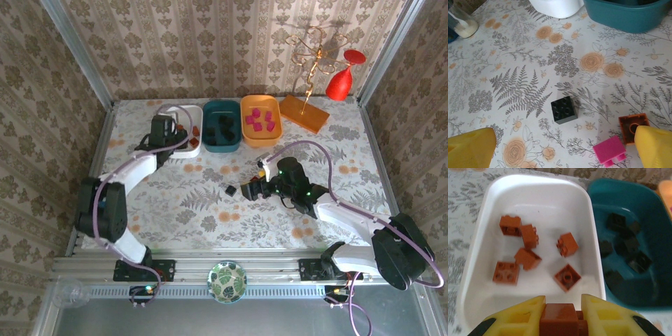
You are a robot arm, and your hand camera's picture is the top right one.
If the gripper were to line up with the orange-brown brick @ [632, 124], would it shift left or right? Right
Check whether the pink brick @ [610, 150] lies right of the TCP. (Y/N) Y
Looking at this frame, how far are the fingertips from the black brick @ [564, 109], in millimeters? 120 mm
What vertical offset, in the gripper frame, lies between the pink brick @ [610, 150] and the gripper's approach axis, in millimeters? 68 mm down
